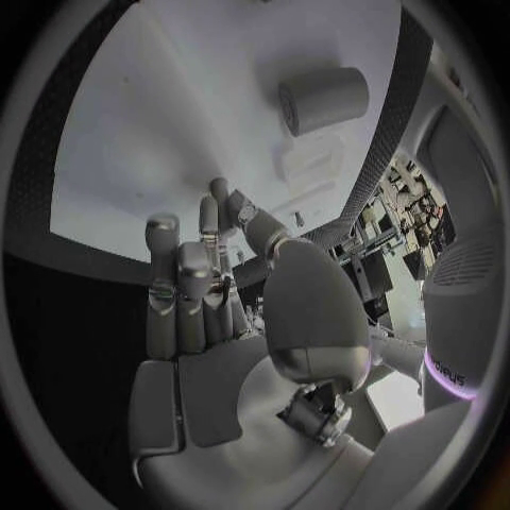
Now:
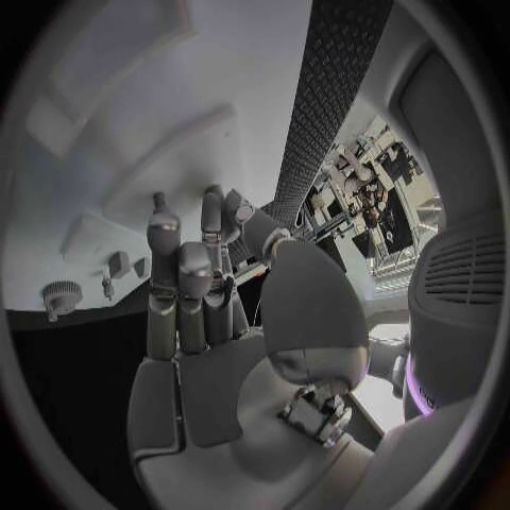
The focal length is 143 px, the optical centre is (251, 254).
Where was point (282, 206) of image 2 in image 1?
[342, 220]
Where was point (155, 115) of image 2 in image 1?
[310, 181]
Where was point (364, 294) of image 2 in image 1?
[409, 319]
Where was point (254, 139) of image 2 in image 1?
[338, 188]
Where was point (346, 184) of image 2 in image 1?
[398, 198]
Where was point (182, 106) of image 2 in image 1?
[319, 179]
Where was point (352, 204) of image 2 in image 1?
[404, 220]
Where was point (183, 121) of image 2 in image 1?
[317, 184]
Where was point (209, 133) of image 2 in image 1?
[324, 188]
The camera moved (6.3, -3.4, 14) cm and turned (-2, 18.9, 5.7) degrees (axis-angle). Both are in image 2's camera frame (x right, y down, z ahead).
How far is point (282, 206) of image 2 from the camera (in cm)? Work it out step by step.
Same point in image 1: (342, 220)
Lens distortion: too large to triangulate
Depth by eye: about 29.3 cm
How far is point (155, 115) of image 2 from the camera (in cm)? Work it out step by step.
Same point in image 1: (310, 181)
Lens distortion: too large to triangulate
Depth by eye: about 5.2 cm
